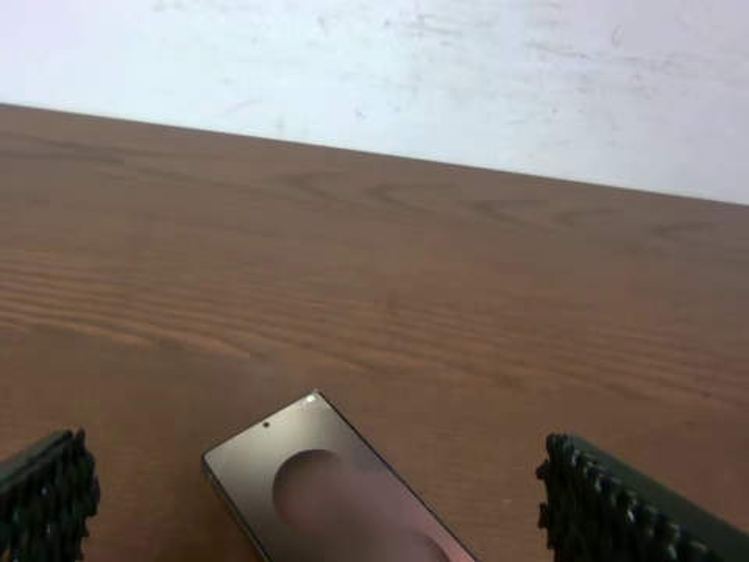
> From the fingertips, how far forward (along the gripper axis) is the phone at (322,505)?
10.3 centimetres.
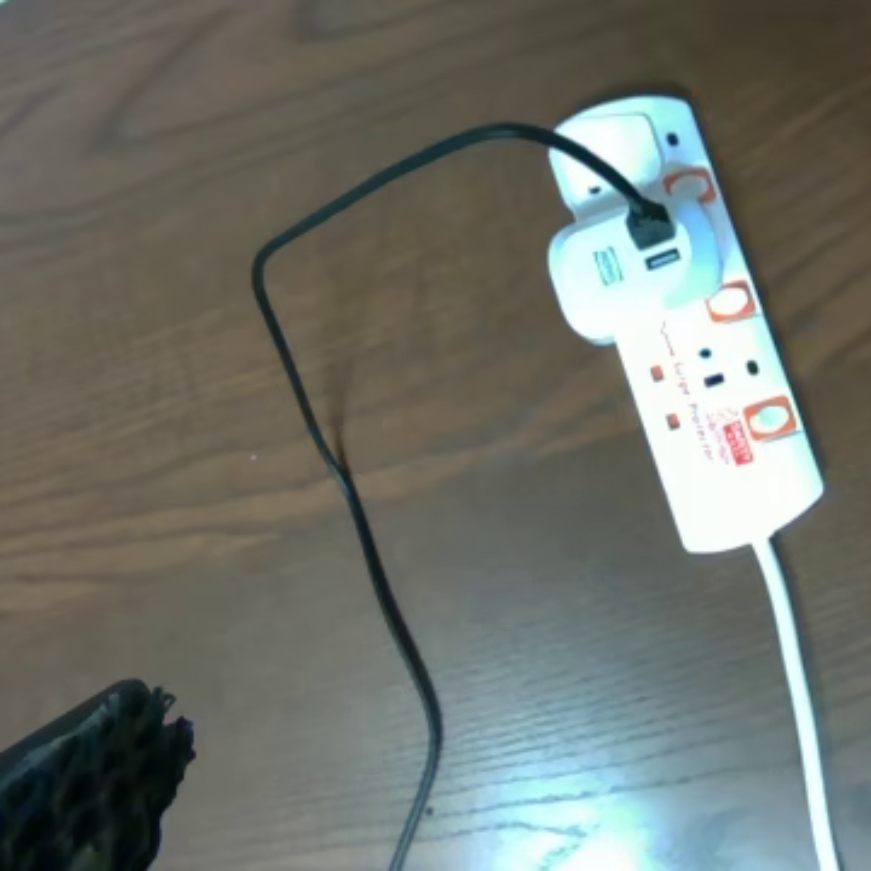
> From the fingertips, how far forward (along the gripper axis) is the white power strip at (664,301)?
23.7 centimetres.
